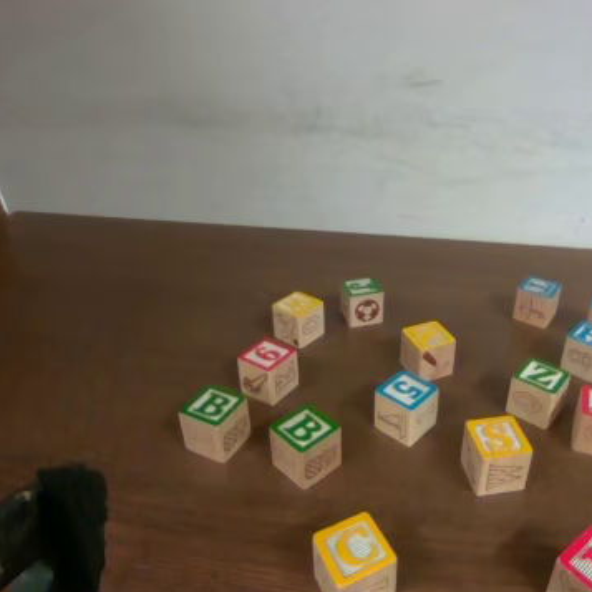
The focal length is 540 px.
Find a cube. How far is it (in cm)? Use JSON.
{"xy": [213, 415], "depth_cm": 31.8}
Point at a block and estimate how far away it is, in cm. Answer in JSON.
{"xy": [357, 562], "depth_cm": 23.6}
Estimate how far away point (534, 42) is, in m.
0.511
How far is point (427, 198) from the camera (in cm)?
60.0
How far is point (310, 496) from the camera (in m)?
0.303
